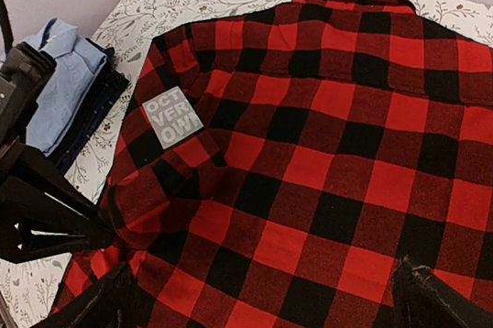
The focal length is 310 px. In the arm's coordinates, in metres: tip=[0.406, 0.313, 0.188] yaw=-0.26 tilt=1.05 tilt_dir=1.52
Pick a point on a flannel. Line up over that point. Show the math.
Flannel: pixel (371, 137)
Where the gripper would land: (334, 287)
Gap right in the image ≈ 0.050 m
Gap up in the image ≈ 0.131 m
Image right, in the arm's axes = (cos(yaw), sin(yaw)) = (cos(-0.26), sin(-0.26)) = (0.966, -0.257)
Image up, in the arm's axes = (-sin(yaw), cos(yaw)) = (0.257, 0.966)
Move = gap right × image right + gap up × image up = 0.050 × (0.966, -0.257) + 0.131 × (0.257, 0.966) = (0.082, 0.114) m
New position = tip + move = (0.406, 0.313) + (0.082, 0.114) = (0.488, 0.427) m
Distance to move = √(0.082² + 0.114²) = 0.140 m
Lined up already (within 0.02 m)? 0.140 ≥ 0.02, so no
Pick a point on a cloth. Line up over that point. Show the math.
Cloth: pixel (80, 60)
Where the gripper would land: (334, 287)
Gap right in the image ≈ -0.314 m
Gap up in the image ≈ 0.292 m
Image right, in the arm's axes = (cos(yaw), sin(yaw)) = (cos(-0.26), sin(-0.26)) = (0.966, -0.257)
Image up, in the arm's axes = (-sin(yaw), cos(yaw)) = (0.257, 0.966)
Move = gap right × image right + gap up × image up = -0.314 × (0.966, -0.257) + 0.292 × (0.257, 0.966) = (-0.228, 0.363) m
New position = tip + move = (0.406, 0.313) + (-0.228, 0.363) = (0.178, 0.676) m
Distance to move = √((-0.228)² + 0.363²) = 0.429 m
Lined up already (within 0.02 m)? 0.429 ≥ 0.02, so no
